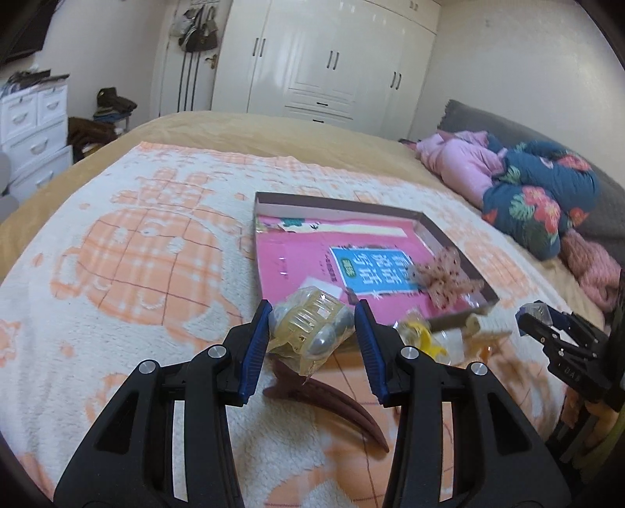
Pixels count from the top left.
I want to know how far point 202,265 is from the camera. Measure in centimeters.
Roughly 24 cm.
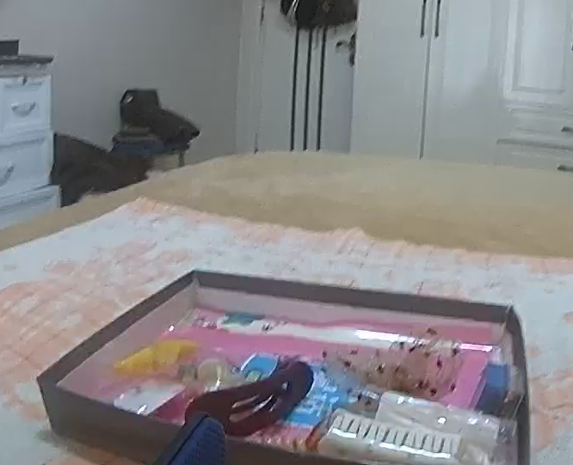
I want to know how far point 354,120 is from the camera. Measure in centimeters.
Roughly 284 cm.
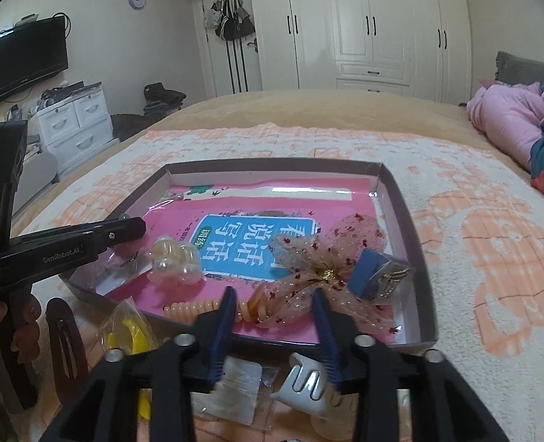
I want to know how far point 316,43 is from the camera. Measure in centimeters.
Roughly 194 cm.
